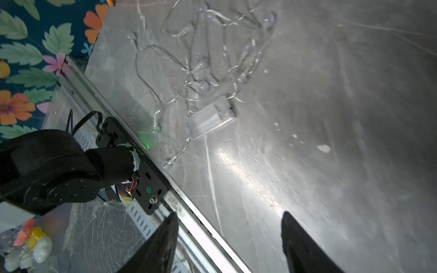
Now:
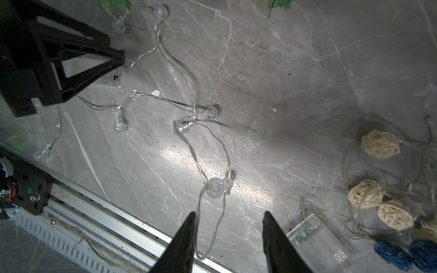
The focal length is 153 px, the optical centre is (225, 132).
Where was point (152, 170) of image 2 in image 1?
hidden
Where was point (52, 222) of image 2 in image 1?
[159, 227]
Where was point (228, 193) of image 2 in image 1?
out of view
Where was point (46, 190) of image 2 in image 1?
[162, 196]
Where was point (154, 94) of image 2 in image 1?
[323, 150]
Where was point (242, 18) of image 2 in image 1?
out of view
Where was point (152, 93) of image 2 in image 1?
[320, 147]
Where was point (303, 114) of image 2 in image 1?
out of view
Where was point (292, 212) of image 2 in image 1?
out of view
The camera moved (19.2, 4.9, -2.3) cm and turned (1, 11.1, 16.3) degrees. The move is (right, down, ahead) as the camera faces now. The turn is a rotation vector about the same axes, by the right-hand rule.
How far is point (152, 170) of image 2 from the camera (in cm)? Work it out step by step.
Match in image 1: hidden, so can't triangulate
Depth by eye ≈ 24.3 cm
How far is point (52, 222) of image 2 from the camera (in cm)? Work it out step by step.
Match in image 1: (159, 227)
Lens distortion: small, but non-square pixels can throw off triangulation
Depth by eye ≈ 27.6 cm
